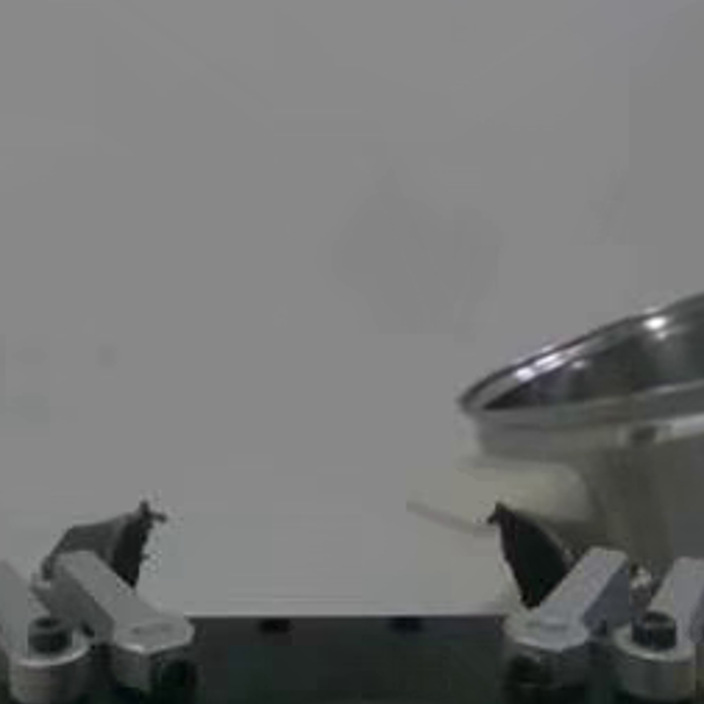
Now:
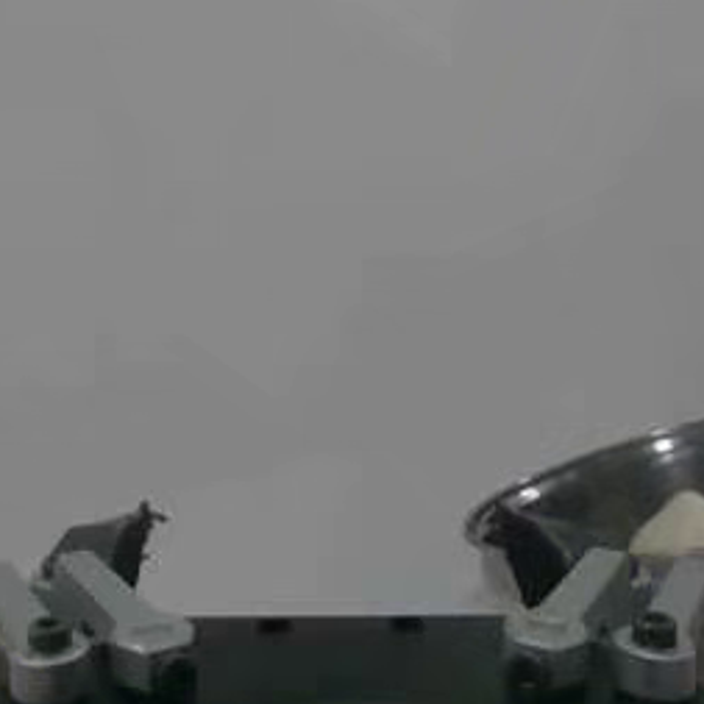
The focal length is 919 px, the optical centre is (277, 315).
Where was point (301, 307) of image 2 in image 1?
[293, 213]
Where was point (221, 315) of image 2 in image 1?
[213, 225]
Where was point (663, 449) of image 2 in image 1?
[657, 326]
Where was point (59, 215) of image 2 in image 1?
[46, 131]
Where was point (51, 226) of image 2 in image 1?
[38, 143]
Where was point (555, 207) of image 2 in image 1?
[543, 102]
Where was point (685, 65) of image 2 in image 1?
out of view
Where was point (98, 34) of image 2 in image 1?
out of view
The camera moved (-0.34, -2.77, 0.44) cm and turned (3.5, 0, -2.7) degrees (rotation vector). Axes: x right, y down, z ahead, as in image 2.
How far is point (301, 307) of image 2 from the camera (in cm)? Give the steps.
Same point in image 1: (293, 213)
Lens distortion: small
With the camera's turn undone = (293, 213) rotated by (-3.5, 0, 2.7) degrees = (296, 270)
Shift in y = 270 - 307 = -37 px
Pixels from centre = 270 - 315 = -45 px
Depth = (focal length × move down - pixels from centre × move ahead) / shift = (919 × (-2.77) - (-45) × 0.44) / (-37) = (-2545.63 - (-19.8)) / (-37) = -2525.83 / (-37) = 68.3 cm
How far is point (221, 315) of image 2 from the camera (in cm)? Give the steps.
Same point in image 1: (213, 225)
Lens distortion: small
With the camera's turn undone = (213, 225) rotated by (-3.5, 0, 2.7) degrees = (216, 278)
Shift in y = 278 - 315 = -37 px
Pixels from centre = 278 - 315 = -37 px
Depth = (focal length × move down - pixels from centre × move ahead) / shift = (919 × (-2.77) - (-37) × 0.44) / (-37) = (-2545.63 - (-16.28)) / (-37) = -2529.35 / (-37) = 68.4 cm
